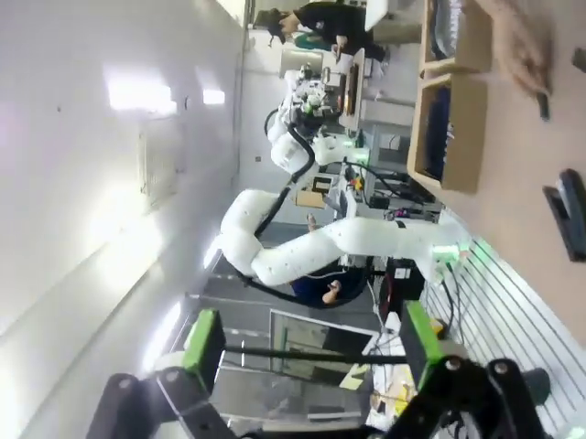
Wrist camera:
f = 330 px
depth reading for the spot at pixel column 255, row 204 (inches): 41.0
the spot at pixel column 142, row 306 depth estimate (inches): 105.2
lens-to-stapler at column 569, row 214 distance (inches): 12.3
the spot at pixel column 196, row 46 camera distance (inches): 128.7
